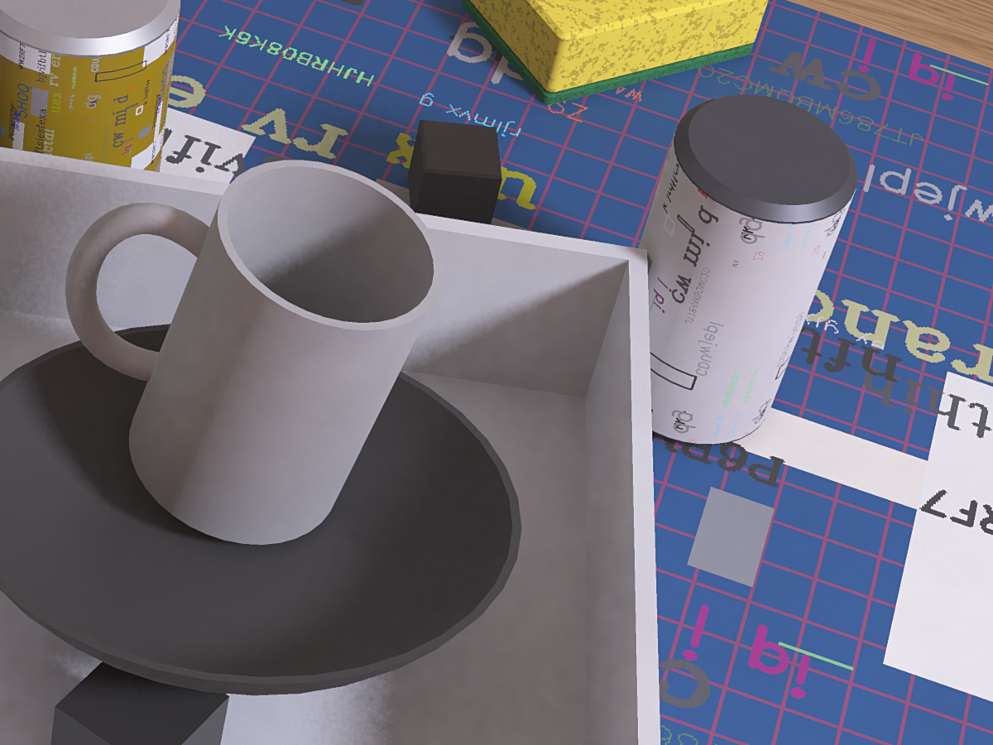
**Question:** distance from camera to the bowl at (x=232, y=600)? (Unit: m)
**Answer:** Roughly 0.792 meters.

**Question:** Give me the range from the camera to the spot at pixel (x=129, y=329). (Unit: m)
**Answer:** Looks like 0.848 meters.

**Question:** For this image, determine the depth of the block at (x=455, y=171). (Unit: m)
**Answer:** It's 0.972 meters away.

**Question:** What distance is there between the spot at pixel (x=734, y=510) and the mug at (x=258, y=362)? (Unit: m)
**Answer:** roughly 0.235 meters

**Question:** how far away is the can at (x=737, y=259) from the camera in this shot
(Unit: m)
**Answer:** It's about 0.865 meters away.

